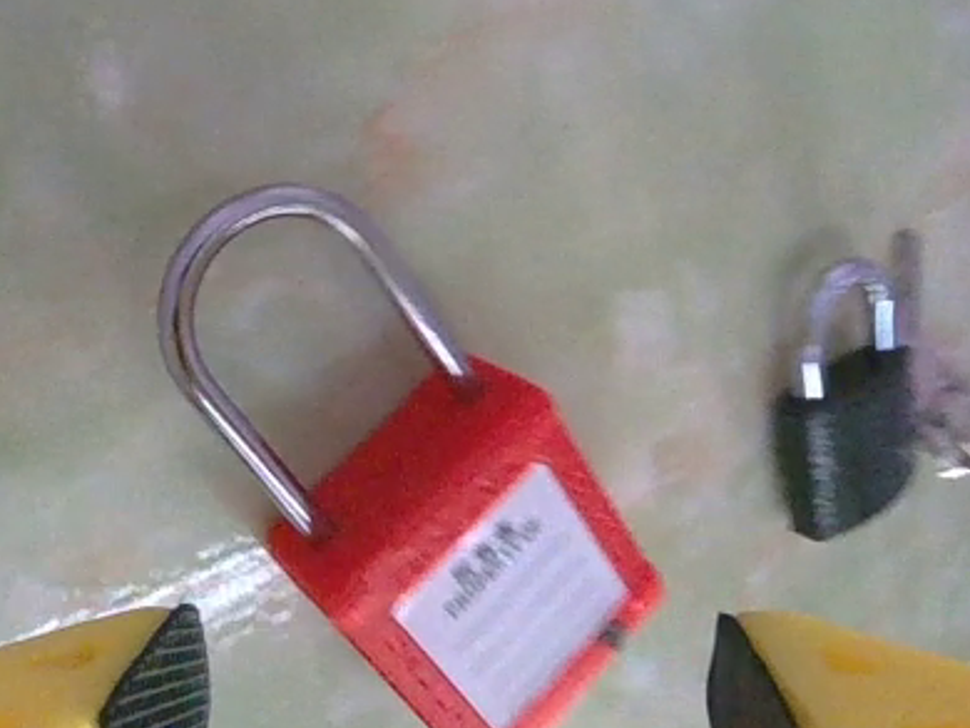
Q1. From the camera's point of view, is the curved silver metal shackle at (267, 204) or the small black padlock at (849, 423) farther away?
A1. the small black padlock

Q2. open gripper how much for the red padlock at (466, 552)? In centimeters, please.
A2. about 3.8 cm

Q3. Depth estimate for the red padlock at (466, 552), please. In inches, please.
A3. about 4.9 in

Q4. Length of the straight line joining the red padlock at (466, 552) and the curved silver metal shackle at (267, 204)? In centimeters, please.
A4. about 5.0 cm

